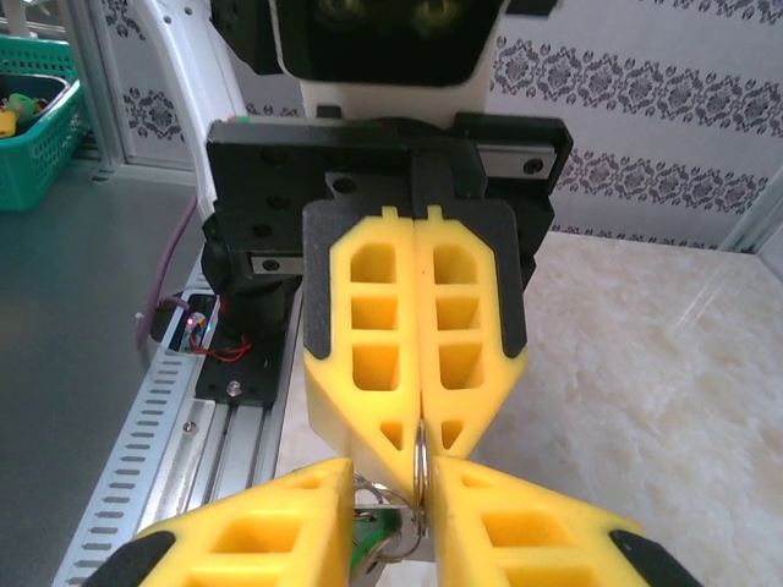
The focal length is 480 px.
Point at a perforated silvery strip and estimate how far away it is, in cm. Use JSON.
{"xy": [110, 520], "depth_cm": 34.3}
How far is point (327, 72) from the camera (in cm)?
11.6
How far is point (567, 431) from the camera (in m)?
0.462
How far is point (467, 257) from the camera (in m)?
0.114
